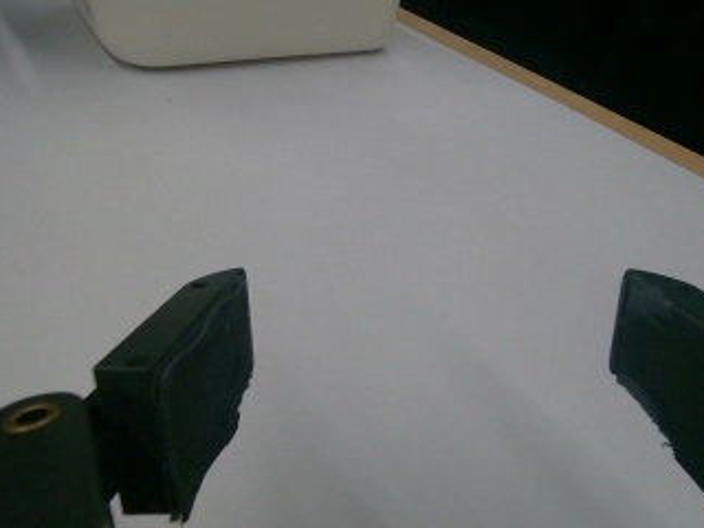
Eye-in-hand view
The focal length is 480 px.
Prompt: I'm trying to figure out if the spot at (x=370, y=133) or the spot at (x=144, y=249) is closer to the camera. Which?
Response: The spot at (x=144, y=249)

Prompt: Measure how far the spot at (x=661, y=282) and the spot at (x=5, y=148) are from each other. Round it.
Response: 12 inches

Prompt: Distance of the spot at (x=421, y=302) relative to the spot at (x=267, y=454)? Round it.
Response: 4 inches

